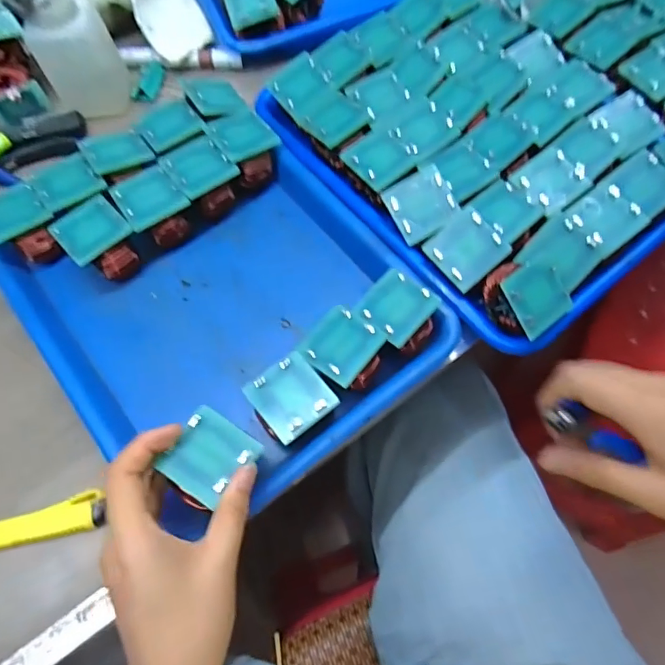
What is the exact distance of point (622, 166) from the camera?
36.8cm

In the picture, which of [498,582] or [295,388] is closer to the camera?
[295,388]

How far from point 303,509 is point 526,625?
72.5 centimetres

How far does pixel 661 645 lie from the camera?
3.022 ft

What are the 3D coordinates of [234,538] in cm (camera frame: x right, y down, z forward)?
(-5.1, 10.9, 24.6)

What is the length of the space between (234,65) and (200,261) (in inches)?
9.10

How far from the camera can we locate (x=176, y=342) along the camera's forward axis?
0.372 m

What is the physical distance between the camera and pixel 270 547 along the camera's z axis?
3.441 feet

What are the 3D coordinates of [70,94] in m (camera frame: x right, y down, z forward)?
(-0.240, -0.217, 0.459)

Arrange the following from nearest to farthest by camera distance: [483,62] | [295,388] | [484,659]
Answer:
1. [295,388]
2. [484,659]
3. [483,62]

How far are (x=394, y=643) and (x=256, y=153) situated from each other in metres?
0.442

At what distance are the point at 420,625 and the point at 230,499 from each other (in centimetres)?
25.1

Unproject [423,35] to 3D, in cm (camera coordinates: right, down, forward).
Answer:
(8.3, -26.8, 44.5)

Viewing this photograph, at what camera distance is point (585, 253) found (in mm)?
334

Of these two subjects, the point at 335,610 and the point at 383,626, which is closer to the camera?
the point at 383,626

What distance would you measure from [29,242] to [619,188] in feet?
1.496

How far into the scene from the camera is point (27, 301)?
1.208 feet

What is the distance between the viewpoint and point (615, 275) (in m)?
0.358

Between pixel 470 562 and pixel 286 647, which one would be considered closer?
pixel 470 562

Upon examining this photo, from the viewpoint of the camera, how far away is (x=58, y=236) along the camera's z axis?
36.5 centimetres

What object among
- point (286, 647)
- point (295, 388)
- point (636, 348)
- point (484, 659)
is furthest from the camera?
point (636, 348)

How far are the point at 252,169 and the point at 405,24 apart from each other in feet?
0.650

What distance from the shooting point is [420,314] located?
32.7 cm
